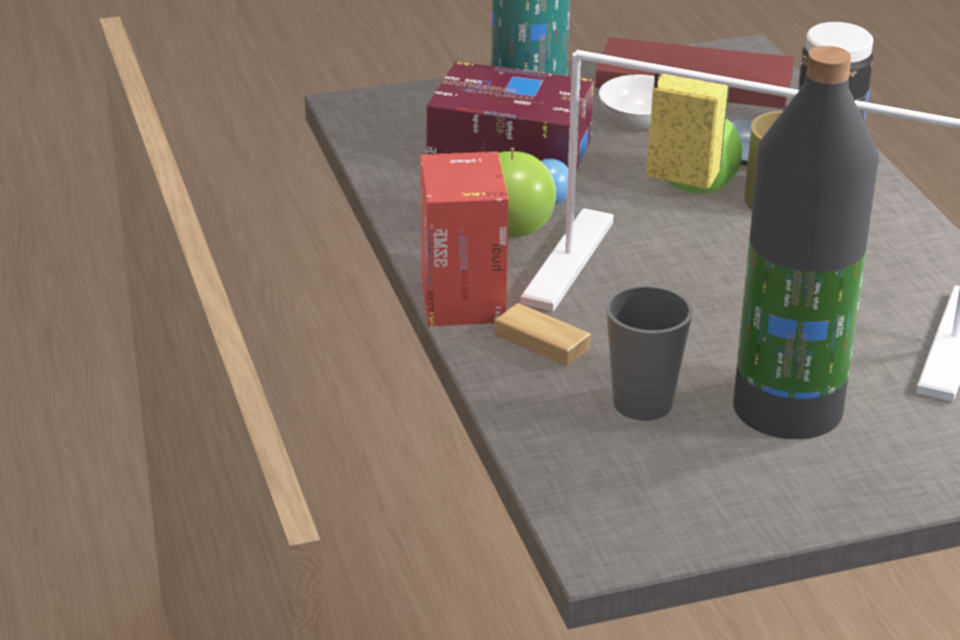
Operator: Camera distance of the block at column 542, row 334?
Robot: I'd say 1.63 metres.
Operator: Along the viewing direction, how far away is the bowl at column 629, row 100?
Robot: 2.00 metres from the camera.
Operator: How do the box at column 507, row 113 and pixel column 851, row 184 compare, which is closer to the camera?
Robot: Pixel column 851, row 184 is nearer.
